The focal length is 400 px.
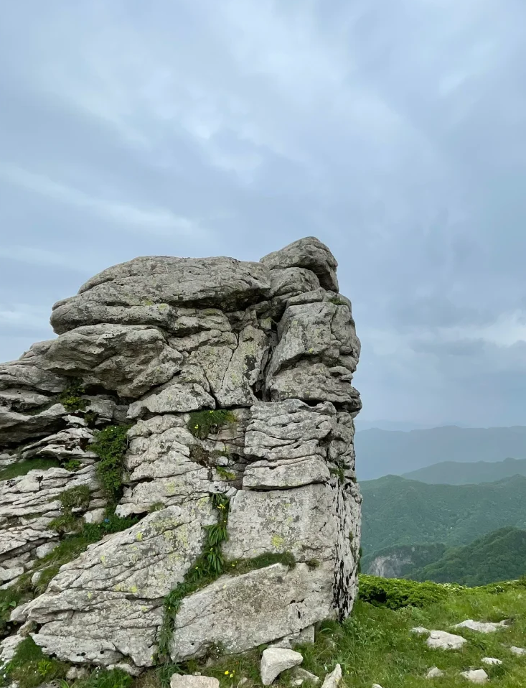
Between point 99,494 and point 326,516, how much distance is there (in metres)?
9.95

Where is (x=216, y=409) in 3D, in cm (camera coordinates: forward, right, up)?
(1895, -219, -325)

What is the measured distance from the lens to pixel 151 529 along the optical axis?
14.8 meters

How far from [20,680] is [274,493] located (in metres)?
10.2

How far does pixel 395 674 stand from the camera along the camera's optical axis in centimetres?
1099

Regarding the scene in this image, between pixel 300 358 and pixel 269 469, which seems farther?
pixel 300 358

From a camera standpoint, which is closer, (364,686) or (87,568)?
(364,686)

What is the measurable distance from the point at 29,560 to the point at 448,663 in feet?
52.4

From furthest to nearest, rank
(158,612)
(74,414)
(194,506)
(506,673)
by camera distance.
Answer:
(74,414), (194,506), (158,612), (506,673)

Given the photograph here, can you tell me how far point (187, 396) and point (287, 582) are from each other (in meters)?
9.18

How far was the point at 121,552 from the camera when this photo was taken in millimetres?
14219

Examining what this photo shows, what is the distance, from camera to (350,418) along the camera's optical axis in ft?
70.0

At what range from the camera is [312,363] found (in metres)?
20.1

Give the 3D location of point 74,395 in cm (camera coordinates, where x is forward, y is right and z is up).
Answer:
(2019, -929, -270)

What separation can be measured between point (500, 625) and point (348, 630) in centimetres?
669

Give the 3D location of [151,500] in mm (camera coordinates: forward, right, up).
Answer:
(16074, -4600, -6525)

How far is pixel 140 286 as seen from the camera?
2100 cm

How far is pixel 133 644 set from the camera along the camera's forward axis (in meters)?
12.6

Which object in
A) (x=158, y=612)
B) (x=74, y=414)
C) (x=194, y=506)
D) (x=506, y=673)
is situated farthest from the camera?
(x=74, y=414)

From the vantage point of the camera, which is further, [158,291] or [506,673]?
[158,291]

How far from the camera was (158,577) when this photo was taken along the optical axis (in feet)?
45.4

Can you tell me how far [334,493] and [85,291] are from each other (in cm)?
1614

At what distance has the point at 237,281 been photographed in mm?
21135
